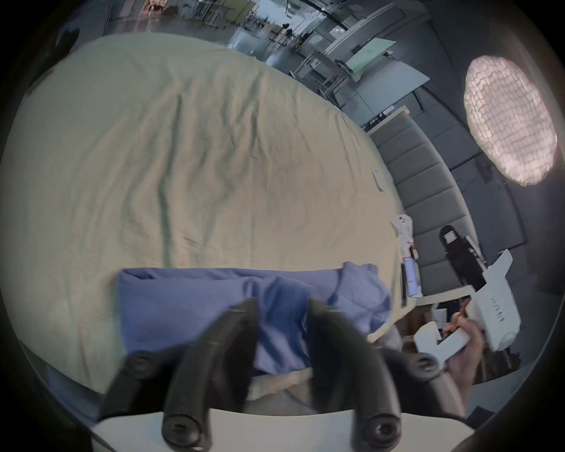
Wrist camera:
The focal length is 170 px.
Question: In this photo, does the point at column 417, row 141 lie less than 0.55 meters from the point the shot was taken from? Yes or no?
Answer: no

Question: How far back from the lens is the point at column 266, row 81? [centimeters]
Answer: About 44.9 centimeters from the camera.

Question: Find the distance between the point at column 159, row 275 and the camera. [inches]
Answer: Estimated at 5.5 inches.

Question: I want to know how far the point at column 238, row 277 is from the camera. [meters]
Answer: Roughly 0.190 meters.

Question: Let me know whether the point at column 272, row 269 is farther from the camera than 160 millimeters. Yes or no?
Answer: yes

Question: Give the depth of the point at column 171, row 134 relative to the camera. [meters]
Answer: Somewhere near 0.197 meters.

